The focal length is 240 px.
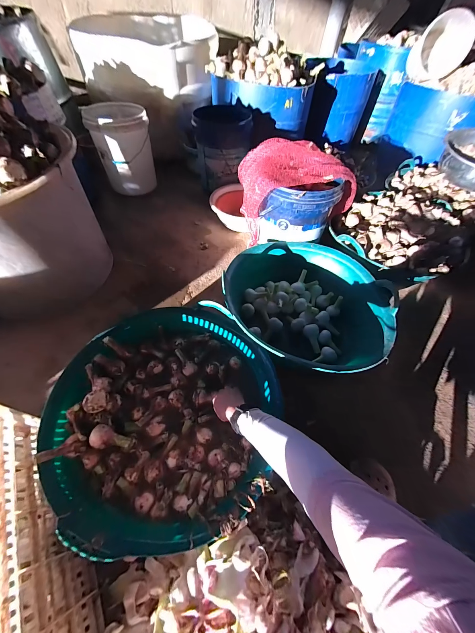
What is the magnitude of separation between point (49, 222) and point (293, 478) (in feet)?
3.222

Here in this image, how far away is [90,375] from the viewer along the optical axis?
616 mm

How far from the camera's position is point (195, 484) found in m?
0.525

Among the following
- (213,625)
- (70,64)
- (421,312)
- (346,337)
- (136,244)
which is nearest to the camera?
(213,625)

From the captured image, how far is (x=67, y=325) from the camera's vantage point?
90.5cm

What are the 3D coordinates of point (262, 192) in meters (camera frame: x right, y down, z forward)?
(0.085, -0.423, 0.818)

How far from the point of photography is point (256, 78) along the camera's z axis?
3.972 ft

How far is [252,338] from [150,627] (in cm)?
60.9

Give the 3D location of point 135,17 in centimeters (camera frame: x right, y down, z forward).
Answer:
(-70.7, -207.2, 165.4)

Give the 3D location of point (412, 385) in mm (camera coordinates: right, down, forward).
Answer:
(568, 225, 777)

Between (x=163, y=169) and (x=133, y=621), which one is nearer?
(x=133, y=621)

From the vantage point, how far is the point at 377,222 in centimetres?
97.4

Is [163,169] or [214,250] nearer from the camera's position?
[214,250]

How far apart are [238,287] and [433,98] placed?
1673 mm

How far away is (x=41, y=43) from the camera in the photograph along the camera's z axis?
1.269 m

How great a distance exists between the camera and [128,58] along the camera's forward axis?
123.2 centimetres

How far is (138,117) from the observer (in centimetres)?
119.8

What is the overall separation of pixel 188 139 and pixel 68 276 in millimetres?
1194

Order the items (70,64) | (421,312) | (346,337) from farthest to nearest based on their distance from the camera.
(70,64)
(421,312)
(346,337)

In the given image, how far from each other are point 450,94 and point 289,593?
2.155 metres

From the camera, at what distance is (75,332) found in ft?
2.996

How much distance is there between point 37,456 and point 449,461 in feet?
3.301

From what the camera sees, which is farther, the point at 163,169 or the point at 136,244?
the point at 163,169
